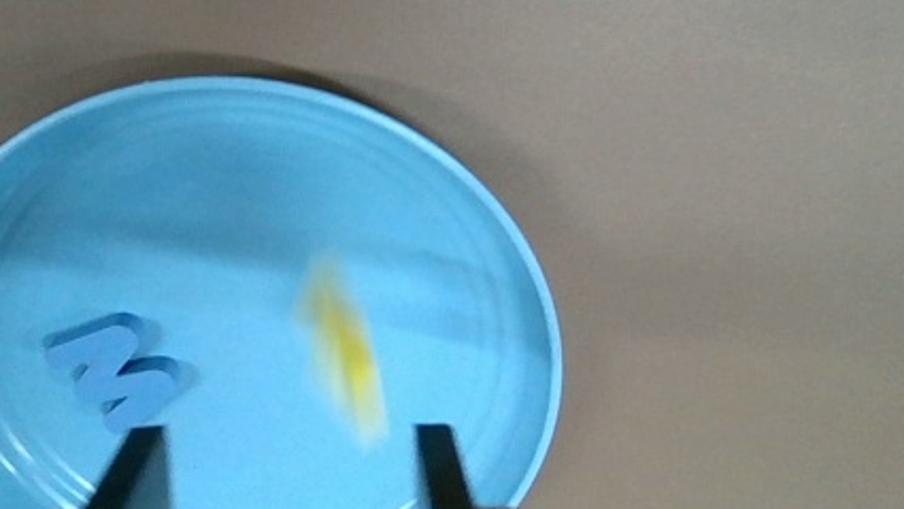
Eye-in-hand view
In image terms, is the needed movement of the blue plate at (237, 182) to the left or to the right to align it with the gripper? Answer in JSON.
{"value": "right"}
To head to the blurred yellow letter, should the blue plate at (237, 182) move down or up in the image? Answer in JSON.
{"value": "down"}
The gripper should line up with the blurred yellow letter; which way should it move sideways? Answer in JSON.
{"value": "right"}
